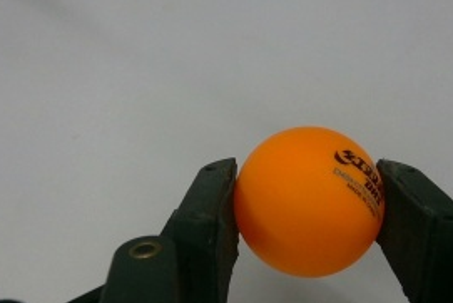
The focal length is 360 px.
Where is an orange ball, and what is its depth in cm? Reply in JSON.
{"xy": [308, 191], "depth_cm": 7.8}
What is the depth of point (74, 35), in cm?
20.7
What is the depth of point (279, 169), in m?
0.081
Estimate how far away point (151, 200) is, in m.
0.163
